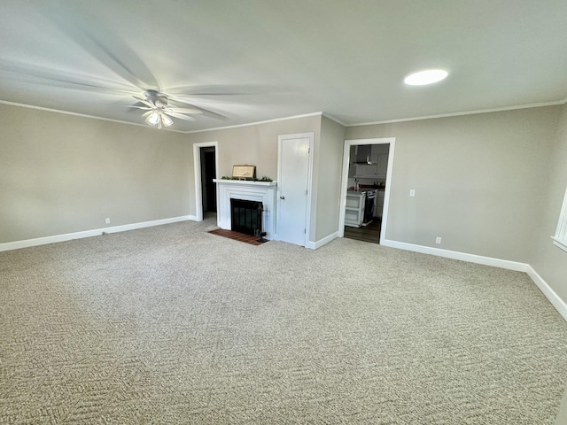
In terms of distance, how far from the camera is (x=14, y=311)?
2.11 meters

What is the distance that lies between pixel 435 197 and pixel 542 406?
299 centimetres

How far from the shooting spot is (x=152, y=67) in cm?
214

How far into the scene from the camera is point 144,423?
1210 millimetres

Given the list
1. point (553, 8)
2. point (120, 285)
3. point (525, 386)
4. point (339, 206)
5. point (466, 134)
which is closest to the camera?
point (553, 8)

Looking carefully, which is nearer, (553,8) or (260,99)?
(553,8)

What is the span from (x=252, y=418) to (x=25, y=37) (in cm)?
314

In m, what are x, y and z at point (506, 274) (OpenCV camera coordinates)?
(3.21, 0.90, 3.15)

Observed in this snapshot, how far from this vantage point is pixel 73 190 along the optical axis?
13.8 feet

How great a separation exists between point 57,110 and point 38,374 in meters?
4.37

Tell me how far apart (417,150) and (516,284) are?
2.37 m

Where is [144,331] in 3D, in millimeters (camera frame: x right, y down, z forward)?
(-1211, 1040, 1912)

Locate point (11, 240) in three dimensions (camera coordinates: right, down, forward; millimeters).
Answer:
(-4519, 464, 3645)

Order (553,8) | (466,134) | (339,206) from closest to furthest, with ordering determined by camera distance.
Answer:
(553,8)
(466,134)
(339,206)

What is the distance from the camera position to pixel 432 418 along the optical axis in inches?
50.3

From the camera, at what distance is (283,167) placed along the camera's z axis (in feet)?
13.8

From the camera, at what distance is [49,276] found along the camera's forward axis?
2.79 metres

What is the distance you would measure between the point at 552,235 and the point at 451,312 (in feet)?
6.04

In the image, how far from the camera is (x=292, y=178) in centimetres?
414

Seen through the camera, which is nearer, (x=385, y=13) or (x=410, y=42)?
(x=385, y=13)

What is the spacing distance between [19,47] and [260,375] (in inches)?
128

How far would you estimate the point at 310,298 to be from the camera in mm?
2475

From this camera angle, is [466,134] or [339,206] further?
[339,206]
